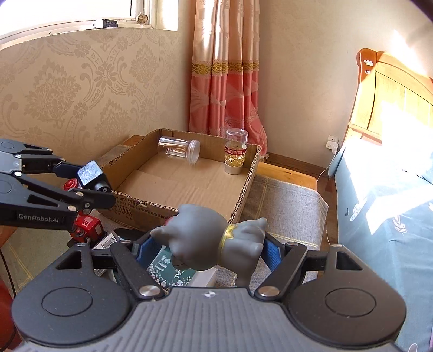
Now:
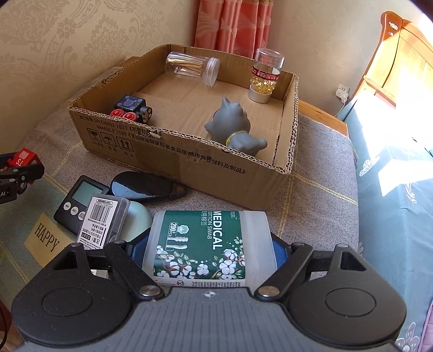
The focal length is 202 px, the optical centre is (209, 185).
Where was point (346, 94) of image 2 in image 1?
[336, 145]
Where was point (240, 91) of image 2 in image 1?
[217, 165]
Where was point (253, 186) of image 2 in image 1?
hidden
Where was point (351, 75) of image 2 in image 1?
[339, 124]
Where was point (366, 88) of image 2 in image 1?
[352, 134]
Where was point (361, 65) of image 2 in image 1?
[346, 112]
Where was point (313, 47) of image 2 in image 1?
[299, 104]
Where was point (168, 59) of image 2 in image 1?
[159, 143]
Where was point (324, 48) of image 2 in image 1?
[309, 104]
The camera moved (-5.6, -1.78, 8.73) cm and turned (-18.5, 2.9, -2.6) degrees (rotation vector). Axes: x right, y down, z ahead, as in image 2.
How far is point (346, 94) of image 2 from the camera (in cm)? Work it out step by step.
In image 1: (336, 145)
Lens distortion: too large to triangulate
Depth ~ 103.3 cm
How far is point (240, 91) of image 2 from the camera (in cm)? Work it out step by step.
In image 1: (217, 165)
Lens distortion: too large to triangulate
Depth ~ 33.7 cm
